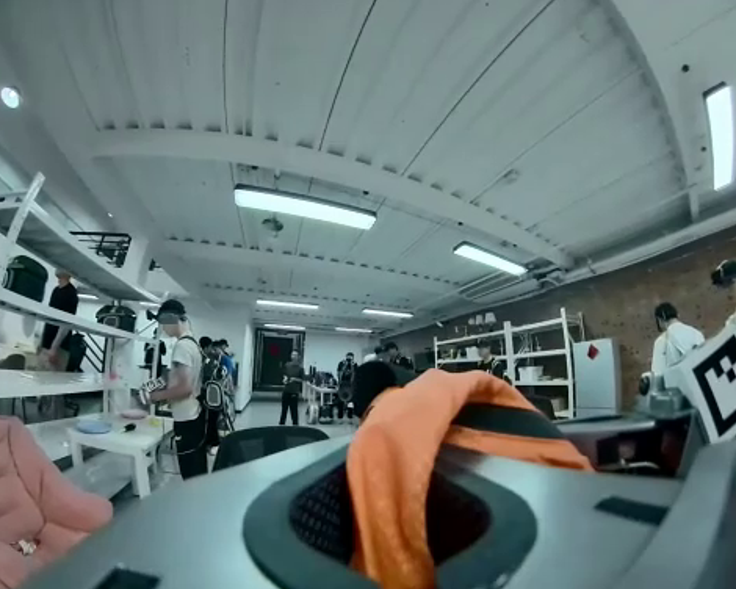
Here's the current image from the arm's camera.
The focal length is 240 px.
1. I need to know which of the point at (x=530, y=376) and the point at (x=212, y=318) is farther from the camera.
Between the point at (x=530, y=376) and the point at (x=212, y=318), the one lying at greater depth is the point at (x=212, y=318).
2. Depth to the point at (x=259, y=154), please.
The point at (x=259, y=154) has a depth from the camera of 5.2 ft.
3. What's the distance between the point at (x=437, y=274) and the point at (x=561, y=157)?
The real-world distance between the point at (x=437, y=274) and the point at (x=561, y=157) is approximately 8.9 ft.
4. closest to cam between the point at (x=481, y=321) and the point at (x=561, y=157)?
The point at (x=481, y=321) and the point at (x=561, y=157) differ in depth, and the closer of them is the point at (x=561, y=157).
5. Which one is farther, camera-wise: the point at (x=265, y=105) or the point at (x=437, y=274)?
Seen from the camera, of the point at (x=265, y=105) and the point at (x=437, y=274) the further one is the point at (x=437, y=274).
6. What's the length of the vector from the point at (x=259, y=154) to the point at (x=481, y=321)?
The point at (x=481, y=321) lies at a distance from the point at (x=259, y=154) of about 13.6 ft.
